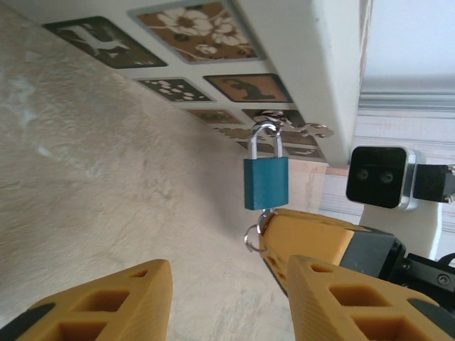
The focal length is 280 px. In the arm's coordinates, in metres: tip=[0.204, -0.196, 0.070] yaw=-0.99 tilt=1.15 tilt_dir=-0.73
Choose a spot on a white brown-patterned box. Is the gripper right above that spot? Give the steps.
White brown-patterned box: pixel (298, 42)
Where the gripper would land: (105, 236)
Error right in the picture ~ -0.007 m, after correcting for the viewing angle (in raw pixels, the point is right of the landing spot)
Error up in the picture ~ 0.068 m
Picture right, in the arm's axes = (cos(yaw), sin(yaw)) = (cos(-0.99), sin(-0.99)) = (0.549, -0.836)
Picture up, in the arm's axes = (-sin(yaw), cos(yaw)) = (0.836, 0.549)
Move = error right * picture right + error up * picture up = -0.007 * (0.549, -0.836) + 0.068 * (0.836, 0.549) = (0.053, 0.043) m
Target = tip + move = (0.204, -0.196) + (0.053, 0.043) = (0.257, -0.153) m
Distance to move = sqrt(0.053**2 + 0.043**2) = 0.068 m
Lined up (within 0.02 m)? 0.068 >= 0.02, so no
